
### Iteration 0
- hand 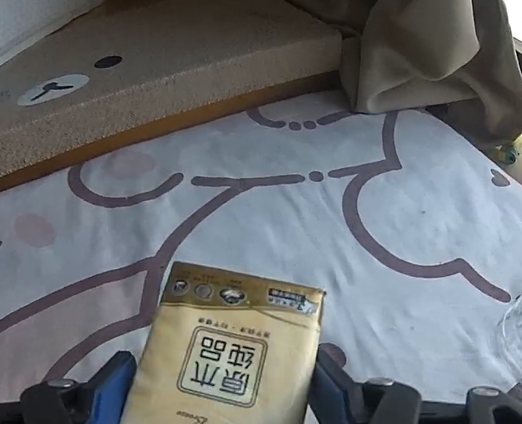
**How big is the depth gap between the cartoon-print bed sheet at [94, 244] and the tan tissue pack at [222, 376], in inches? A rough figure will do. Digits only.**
8

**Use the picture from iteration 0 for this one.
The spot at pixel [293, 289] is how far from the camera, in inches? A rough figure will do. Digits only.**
6


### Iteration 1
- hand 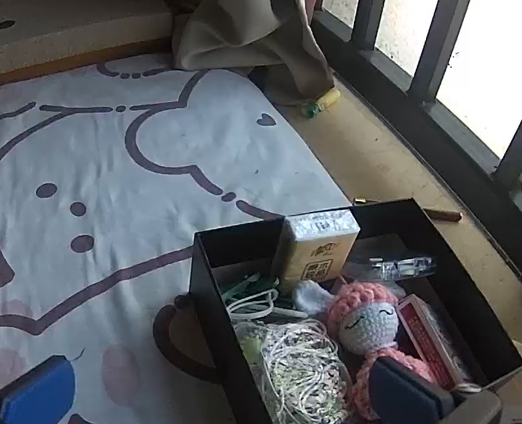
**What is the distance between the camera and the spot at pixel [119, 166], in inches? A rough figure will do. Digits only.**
18

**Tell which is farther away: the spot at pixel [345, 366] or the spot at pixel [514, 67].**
spot at pixel [514, 67]

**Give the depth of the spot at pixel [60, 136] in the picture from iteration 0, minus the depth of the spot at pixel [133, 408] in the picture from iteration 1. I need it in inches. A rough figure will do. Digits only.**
3

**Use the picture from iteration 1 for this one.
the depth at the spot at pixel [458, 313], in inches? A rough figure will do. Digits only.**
14

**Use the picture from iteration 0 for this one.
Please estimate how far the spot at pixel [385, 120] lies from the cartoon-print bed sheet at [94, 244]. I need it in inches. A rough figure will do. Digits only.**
12

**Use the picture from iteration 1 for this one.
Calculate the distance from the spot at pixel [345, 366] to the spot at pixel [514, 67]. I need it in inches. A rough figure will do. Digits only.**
13

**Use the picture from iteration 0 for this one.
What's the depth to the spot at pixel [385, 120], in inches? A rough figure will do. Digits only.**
18

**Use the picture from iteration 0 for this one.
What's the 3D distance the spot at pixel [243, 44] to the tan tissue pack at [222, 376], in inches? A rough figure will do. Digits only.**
15

